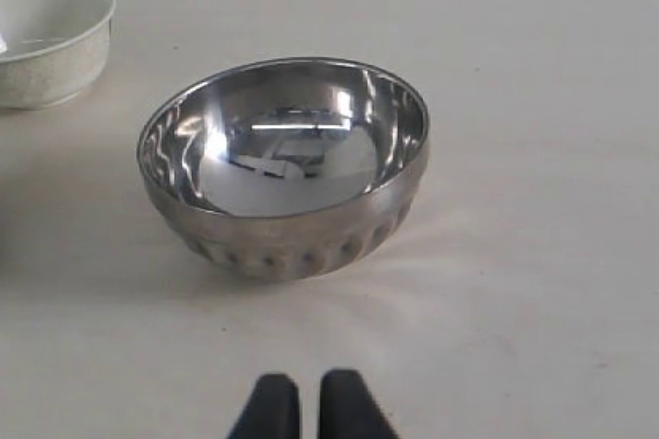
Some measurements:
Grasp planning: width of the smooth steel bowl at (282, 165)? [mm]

approximately 122 mm

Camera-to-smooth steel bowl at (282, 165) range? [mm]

approximately 382 mm

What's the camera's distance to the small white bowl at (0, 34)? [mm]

approximately 566 mm

